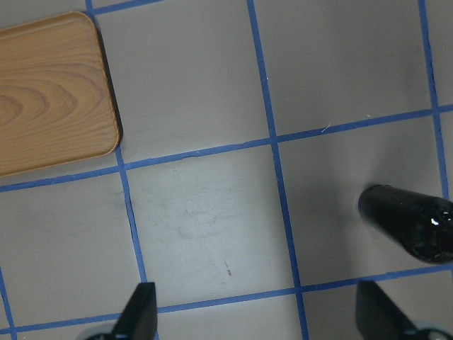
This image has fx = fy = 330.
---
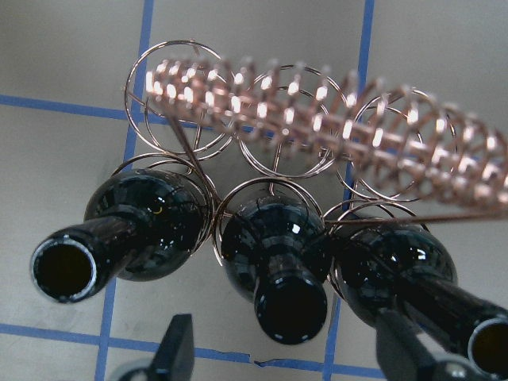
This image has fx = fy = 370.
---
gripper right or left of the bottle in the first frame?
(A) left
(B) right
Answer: A
